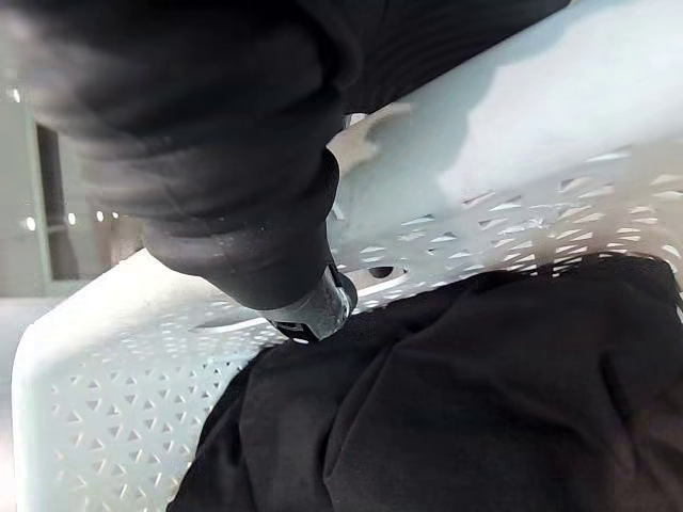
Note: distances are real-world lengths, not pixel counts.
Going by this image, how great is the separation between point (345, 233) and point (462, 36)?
4.9 cm

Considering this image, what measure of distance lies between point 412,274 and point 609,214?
0.211 feet

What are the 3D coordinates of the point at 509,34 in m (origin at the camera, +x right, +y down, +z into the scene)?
(0.035, -0.047, 0.064)

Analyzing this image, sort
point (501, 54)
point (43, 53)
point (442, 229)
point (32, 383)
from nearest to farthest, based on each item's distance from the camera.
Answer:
point (43, 53) → point (501, 54) → point (442, 229) → point (32, 383)

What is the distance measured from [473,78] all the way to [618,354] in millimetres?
102

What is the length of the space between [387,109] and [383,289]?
89 millimetres

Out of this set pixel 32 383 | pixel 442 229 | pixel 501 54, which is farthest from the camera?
pixel 32 383

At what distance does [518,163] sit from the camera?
0.07 meters

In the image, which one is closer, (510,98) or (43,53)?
(43,53)

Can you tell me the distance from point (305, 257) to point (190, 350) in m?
0.14

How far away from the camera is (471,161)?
2.68 inches

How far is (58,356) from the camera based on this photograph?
13.4cm

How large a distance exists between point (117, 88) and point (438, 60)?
65 mm

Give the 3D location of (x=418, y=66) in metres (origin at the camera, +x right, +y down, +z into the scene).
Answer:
(0.019, -0.046, 0.074)

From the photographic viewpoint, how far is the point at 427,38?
0.221 ft

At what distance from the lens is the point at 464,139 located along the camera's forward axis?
0.07 metres

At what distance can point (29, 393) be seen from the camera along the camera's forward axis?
135 mm

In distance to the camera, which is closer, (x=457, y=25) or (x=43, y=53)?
(x=43, y=53)

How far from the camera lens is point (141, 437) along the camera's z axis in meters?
0.17

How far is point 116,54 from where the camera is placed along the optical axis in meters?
0.04

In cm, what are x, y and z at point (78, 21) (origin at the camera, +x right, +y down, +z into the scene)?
(-2.7, -2.7, 3.4)

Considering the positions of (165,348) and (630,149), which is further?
(165,348)

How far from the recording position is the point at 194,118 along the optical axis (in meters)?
0.04
